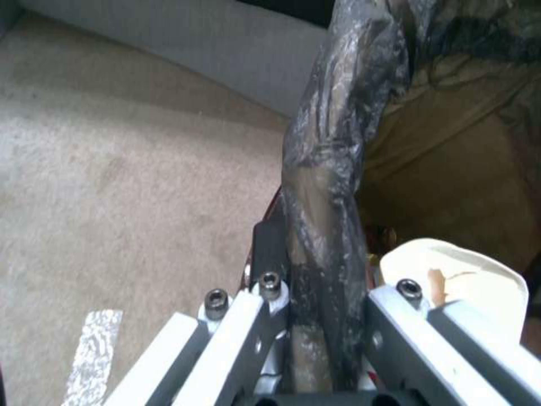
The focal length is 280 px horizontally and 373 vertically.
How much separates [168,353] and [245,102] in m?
0.589

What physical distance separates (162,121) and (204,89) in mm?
117

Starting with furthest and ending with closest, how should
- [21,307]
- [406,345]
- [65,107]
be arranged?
[65,107] → [21,307] → [406,345]

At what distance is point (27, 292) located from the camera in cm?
38.0

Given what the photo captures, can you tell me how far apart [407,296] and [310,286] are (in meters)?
0.034

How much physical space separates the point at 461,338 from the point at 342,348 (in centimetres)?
3.4

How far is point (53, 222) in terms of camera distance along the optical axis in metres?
0.426

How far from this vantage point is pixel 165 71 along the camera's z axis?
612 millimetres

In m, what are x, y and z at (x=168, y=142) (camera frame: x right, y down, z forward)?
(-0.197, -0.096, 0.537)

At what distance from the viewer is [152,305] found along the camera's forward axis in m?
0.409

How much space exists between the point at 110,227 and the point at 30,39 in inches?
15.52

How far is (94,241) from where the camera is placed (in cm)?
42.9

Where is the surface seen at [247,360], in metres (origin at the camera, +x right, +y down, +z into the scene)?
(-0.006, 0.034, 0.080)

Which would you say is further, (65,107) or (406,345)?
(65,107)

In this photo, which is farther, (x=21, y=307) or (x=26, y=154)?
(x=26, y=154)

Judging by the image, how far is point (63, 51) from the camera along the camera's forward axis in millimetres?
571

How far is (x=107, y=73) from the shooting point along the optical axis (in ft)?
1.880

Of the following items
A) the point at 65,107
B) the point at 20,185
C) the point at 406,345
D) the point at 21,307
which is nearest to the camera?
the point at 406,345

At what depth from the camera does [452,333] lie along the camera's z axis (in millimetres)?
79

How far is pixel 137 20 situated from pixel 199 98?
173mm

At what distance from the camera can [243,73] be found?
591 millimetres

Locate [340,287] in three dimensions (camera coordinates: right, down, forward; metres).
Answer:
(0.024, 0.020, 0.092)

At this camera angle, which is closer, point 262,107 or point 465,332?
point 465,332
